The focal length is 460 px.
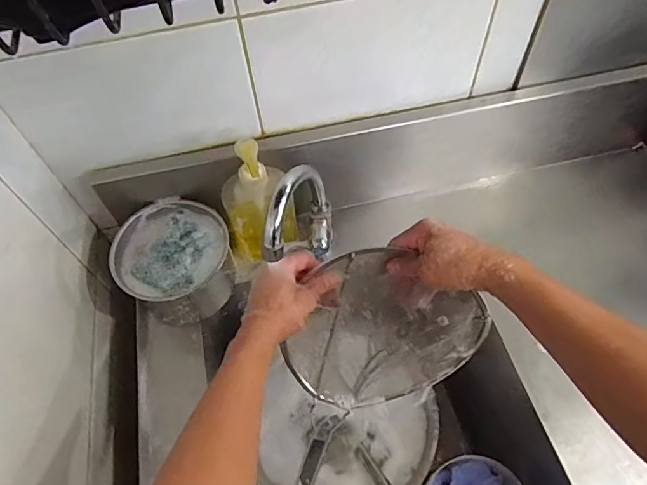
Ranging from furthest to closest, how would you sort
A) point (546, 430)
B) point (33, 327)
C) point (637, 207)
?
point (637, 207), point (546, 430), point (33, 327)

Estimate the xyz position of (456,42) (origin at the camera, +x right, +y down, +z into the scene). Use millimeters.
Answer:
(172, -260, 603)

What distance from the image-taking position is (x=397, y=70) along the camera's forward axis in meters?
0.616

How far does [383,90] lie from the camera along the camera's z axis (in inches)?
24.93

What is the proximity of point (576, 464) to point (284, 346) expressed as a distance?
1.246 feet

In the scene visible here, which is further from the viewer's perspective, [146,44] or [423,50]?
[423,50]

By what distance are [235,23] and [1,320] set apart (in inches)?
15.20

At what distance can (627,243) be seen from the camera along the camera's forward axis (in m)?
0.759

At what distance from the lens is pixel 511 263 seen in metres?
0.434

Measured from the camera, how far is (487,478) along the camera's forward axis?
0.686m

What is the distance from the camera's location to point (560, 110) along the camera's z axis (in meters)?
0.791

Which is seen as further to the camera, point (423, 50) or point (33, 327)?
point (423, 50)

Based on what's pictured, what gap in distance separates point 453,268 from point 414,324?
0.137m

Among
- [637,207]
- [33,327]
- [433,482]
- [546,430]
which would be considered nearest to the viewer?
[33,327]

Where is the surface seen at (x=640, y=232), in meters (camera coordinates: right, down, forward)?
(0.517, -0.017, 0.763)

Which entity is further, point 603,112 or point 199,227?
point 603,112

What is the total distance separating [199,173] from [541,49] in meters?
0.520

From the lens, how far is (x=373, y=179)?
787 mm

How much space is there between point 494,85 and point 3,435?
2.326 feet

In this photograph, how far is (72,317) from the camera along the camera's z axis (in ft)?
1.901

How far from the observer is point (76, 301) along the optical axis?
1.953ft

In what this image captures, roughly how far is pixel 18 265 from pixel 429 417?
0.640 metres

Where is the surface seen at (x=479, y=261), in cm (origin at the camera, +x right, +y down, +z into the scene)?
(14.8, 1.8, 44.2)
